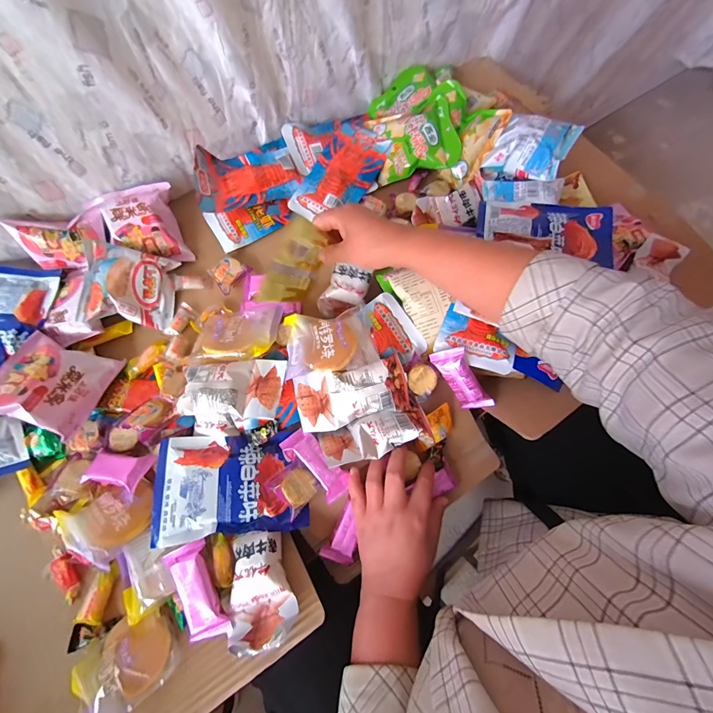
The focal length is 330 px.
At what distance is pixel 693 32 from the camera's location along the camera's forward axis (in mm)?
1034

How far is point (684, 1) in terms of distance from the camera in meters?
0.91

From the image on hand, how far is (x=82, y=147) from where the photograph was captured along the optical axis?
42.7cm

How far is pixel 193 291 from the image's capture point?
1.658 ft

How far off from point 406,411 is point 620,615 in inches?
10.17

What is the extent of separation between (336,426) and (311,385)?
0.197 ft

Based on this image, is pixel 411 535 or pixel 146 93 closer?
pixel 411 535

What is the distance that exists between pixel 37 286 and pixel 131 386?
196mm

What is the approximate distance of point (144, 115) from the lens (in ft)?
1.42

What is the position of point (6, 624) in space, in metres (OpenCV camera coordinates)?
(-0.483, 0.370, 0.458)

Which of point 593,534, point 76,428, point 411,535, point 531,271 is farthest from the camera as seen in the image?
point 76,428

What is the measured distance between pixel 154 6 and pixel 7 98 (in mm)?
187

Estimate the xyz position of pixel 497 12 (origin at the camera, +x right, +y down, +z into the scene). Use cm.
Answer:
(25.8, -63.0, 60.8)

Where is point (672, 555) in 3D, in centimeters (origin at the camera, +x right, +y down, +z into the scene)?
(19.8, 12.5, 20.8)

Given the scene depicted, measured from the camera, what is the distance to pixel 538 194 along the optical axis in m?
0.49

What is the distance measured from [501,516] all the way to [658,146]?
4.871 ft

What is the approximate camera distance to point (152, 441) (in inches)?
16.46

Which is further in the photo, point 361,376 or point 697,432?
point 361,376

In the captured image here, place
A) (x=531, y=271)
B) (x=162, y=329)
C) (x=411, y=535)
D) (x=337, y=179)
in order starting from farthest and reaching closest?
(x=337, y=179)
(x=162, y=329)
(x=411, y=535)
(x=531, y=271)

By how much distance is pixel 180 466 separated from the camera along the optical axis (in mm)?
389

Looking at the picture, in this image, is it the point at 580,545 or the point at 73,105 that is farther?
the point at 73,105

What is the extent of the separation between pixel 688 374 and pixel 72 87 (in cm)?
65.1

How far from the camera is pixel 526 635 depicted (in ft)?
0.72
